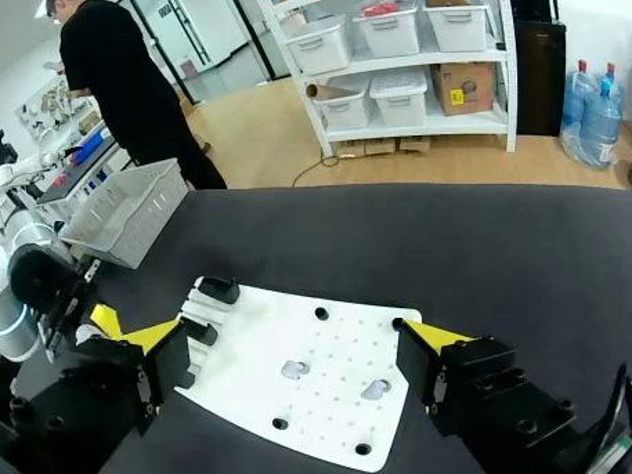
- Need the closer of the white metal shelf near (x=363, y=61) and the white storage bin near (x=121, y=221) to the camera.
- the white storage bin
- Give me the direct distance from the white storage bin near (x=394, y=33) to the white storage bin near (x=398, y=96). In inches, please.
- 13.7 inches
